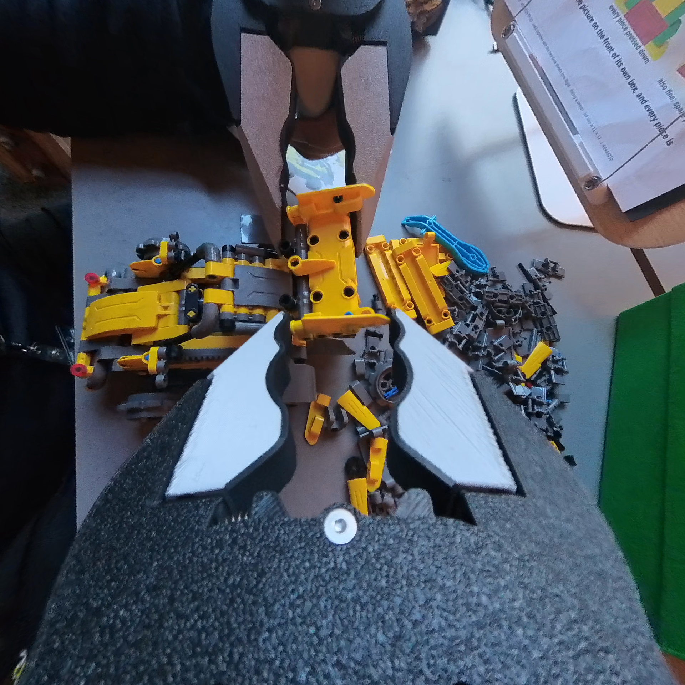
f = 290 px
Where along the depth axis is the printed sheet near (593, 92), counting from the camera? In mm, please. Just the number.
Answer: 263
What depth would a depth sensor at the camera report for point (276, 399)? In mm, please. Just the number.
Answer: 86
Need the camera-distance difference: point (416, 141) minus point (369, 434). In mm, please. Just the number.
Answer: 118
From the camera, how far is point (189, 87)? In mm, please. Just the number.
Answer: 228
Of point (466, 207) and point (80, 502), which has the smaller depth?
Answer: point (80, 502)
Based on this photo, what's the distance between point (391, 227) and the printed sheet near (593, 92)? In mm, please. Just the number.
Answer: 212
